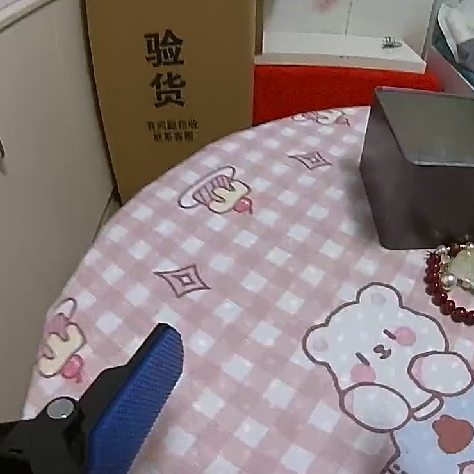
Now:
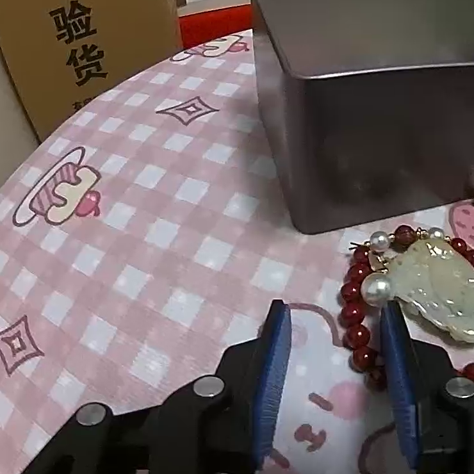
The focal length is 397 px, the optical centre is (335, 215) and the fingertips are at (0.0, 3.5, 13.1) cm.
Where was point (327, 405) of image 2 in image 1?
[393, 337]
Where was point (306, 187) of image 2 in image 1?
[397, 223]
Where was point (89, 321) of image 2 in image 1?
[248, 273]
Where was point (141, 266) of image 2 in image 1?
[285, 249]
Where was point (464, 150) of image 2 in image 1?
out of view
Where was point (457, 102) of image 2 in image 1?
out of view
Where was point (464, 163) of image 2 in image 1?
out of view
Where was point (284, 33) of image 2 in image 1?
[398, 128]
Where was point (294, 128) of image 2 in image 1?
[400, 189]
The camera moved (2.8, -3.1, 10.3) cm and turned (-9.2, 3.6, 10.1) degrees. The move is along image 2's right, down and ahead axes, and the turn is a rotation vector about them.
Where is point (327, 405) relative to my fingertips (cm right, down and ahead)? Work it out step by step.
Match in image 1: (393, 337)
Lens distortion: large, but it mostly cancels out here
With the camera's turn undone = (393, 337) rotated by (9.2, -3.6, -10.1) degrees = (380, 260)
Parallax in y = 260 - 405 = -145 px
Pixels from centre = 260 - 215 = 45 px
Depth = (focal length · move down - pixels from centre · move ahead) / parallax = (397 · (-3.1) - 45 · 10.3) / (-145) = (-1230.7 - 463.5) / (-145) = -1694.2 / (-145) = 11.7 cm
Right of the camera ≈ -0.3 cm
Down from the camera ≈ 6.1 cm
From the fingertips = (right, down, depth) - fingertips = (-0.3, 6.1, 11.7) - (0.0, 3.5, 13.1) = (-0.3, 2.6, -1.4) cm
Would the fingertips close on that exact spot? no
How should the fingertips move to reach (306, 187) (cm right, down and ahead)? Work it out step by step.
Match in image 1: (397, 223)
Lens distortion: small
With the camera's turn undone = (397, 223) rotated by (9.2, -3.6, -10.1) degrees = (367, 150)
Parallax in x = 367 - 306 = 61 px
Pixels from centre = 367 - 335 = 32 px
Depth = (focal length · move right - pixels from centre · move ahead) / parallax = (397 · 2.8 - 32 · 10.3) / 61 = (1111.6 - 329.6) / 61 = 782 / 61 = 12.8 cm
Right of the camera = (x - centre x) · depth / focal length = (306 - 335) · 12.8 / 397 = -0.9 cm
Down from the camera = (y - centre y) · depth / focal length = (187 - 215) · 12.8 / 397 = -0.9 cm
From the fingertips = (right, down, depth) - fingertips = (-0.9, -0.9, 12.8) - (0.0, 3.5, 13.1) = (-0.9, -4.4, -0.3) cm
Would the fingertips close on that exact spot? no
